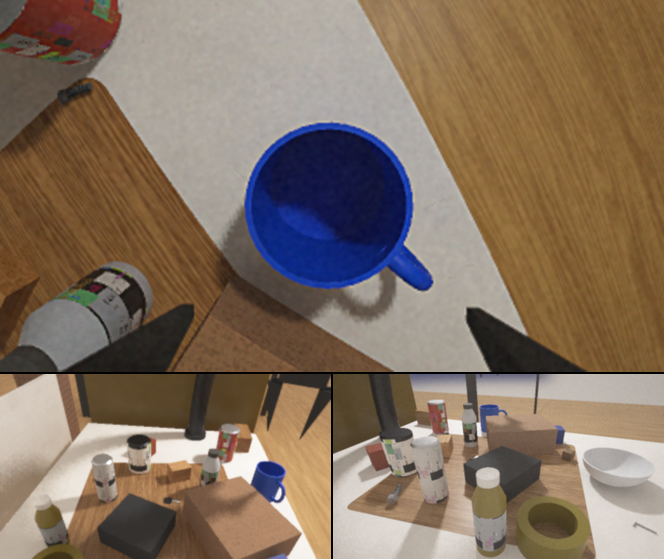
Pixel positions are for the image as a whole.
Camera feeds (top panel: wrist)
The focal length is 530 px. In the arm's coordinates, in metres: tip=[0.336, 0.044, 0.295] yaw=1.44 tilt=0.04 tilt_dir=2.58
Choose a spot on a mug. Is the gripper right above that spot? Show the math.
Mug: pixel (333, 208)
Going straight down, the gripper lands at: (326, 201)
Gap right in the picture ≈ 0.005 m
Gap up in the picture ≈ -0.005 m
Picture right, in the arm's axes = (cos(yaw), sin(yaw)) = (cos(1.44), sin(1.44)) = (0.130, 0.991)
Picture up, in the arm's axes = (-sin(yaw), cos(yaw)) = (-0.991, 0.130)
Move = gap right * picture right + gap up * picture up = 0.005 * (0.130, 0.991) + (-0.005) * (-0.991, 0.130) = (0.006, 0.004) m
Target = tip + move = (0.336, 0.044) + (0.006, 0.004) = (0.342, 0.048) m
Length of the move = sqrt(0.006^2 + 0.004^2) = 0.007 m
Lined up (within 0.02 m)? 0.007 < 0.02, so yes
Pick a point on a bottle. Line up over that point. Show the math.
Bottle: pixel (77, 326)
Going straight down, the gripper lands at: (326, 201)
Gap right in the picture ≈ -0.126 m
Gap up in the picture ≈ -0.051 m
Picture right, in the arm's axes = (cos(yaw), sin(yaw)) = (cos(1.44), sin(1.44)) = (0.130, 0.991)
Picture up, in the arm's axes = (-sin(yaw), cos(yaw)) = (-0.991, 0.130)
Move = gap right * picture right + gap up * picture up = -0.126 * (0.130, 0.991) + (-0.051) * (-0.991, 0.130) = (0.034, -0.131) m
Target = tip + move = (0.336, 0.044) + (0.034, -0.131) = (0.370, -0.087) m
Length of the move = sqrt(0.034^2 + (-0.131)^2) = 0.135 m
Lined up to begin with (within 0.02 m)? 0.135 >= 0.02, so no
